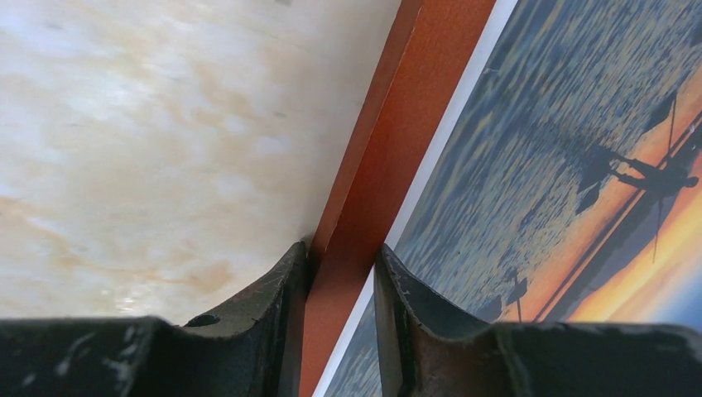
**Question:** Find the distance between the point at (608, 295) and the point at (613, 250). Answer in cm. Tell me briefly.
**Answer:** My estimate is 3.4 centimetres.

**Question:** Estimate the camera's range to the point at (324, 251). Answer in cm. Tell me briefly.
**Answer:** Looks like 13.4 centimetres.

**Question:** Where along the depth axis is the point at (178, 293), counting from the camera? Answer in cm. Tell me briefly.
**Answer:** Its depth is about 14.7 centimetres.

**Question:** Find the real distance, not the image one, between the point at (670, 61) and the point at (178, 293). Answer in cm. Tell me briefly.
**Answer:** Looks like 22.1 centimetres.

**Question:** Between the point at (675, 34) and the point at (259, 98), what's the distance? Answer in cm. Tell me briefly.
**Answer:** Best guess: 15.9 centimetres.

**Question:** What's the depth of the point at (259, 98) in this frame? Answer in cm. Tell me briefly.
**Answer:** Roughly 11.6 centimetres.

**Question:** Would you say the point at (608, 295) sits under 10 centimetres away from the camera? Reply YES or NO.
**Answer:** NO

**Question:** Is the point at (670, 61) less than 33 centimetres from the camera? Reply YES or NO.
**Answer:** YES

